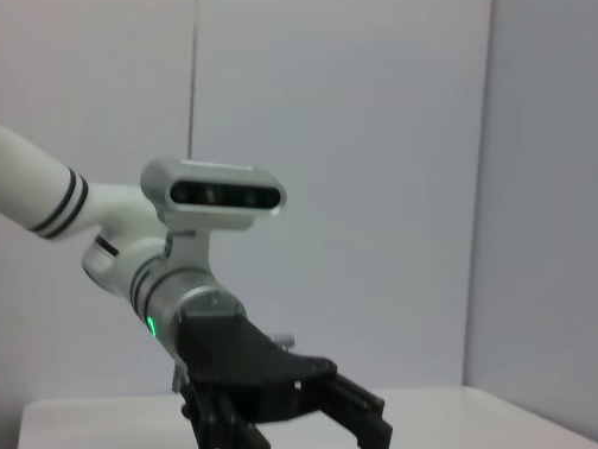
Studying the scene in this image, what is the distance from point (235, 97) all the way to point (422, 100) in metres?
0.266

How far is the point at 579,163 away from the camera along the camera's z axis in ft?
2.813

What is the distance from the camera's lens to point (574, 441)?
31.84 inches

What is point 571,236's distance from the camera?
0.868 meters

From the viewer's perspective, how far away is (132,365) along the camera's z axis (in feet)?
2.799

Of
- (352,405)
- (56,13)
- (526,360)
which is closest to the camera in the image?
(352,405)

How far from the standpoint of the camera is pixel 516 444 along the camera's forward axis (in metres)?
0.779

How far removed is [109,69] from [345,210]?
349mm

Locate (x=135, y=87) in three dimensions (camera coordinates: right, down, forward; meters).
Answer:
(-0.190, -0.160, 0.833)

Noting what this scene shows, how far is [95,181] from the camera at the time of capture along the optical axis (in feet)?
2.714

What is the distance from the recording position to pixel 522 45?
943 millimetres

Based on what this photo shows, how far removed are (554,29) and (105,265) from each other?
2.032ft

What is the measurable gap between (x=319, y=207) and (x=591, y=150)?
32.9cm

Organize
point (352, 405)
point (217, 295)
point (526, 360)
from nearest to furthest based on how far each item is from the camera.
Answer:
point (352, 405), point (217, 295), point (526, 360)

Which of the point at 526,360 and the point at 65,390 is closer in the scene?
the point at 65,390

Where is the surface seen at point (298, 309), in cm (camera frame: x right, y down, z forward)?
(-0.1, 11.2, 94.4)

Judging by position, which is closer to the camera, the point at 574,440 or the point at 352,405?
the point at 352,405

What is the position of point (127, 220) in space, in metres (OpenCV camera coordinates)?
(-0.143, -0.003, 0.596)

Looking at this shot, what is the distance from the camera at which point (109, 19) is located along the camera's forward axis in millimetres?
813

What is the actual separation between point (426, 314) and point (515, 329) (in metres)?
0.122

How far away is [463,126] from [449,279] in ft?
0.709

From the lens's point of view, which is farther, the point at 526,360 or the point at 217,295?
the point at 526,360

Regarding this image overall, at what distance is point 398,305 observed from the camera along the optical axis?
1002mm
